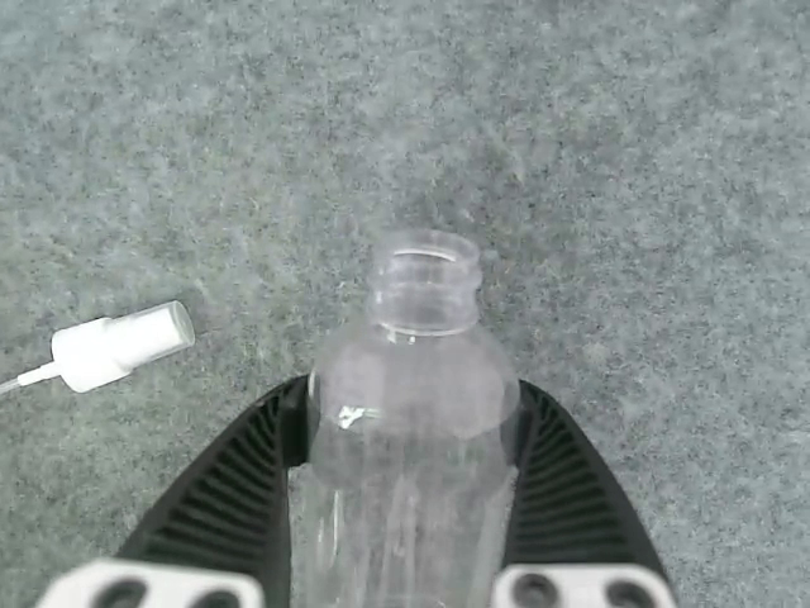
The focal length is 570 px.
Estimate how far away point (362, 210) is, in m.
0.224
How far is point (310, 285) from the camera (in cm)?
22.0
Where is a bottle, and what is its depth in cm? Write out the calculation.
Pixel: (414, 437)
Endpoints: (311, 415), (509, 427)
Apparent size = √((509 − 311)² + (427 − 415)²) = 198 px
True size ≈ 4.3 cm
Distance = focal length × true size / apparent size = 570 × 4.3 / 198 = 12.4 cm
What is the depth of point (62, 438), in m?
0.212
